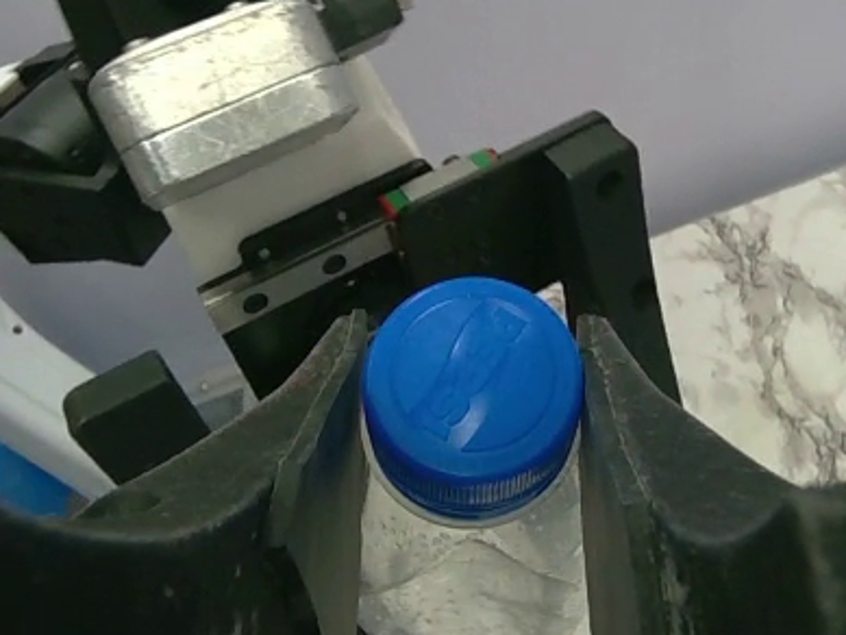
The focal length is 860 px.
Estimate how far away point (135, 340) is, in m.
0.795
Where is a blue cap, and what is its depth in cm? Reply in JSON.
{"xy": [473, 377], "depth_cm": 12.3}
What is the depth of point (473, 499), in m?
0.116
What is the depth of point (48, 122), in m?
0.270
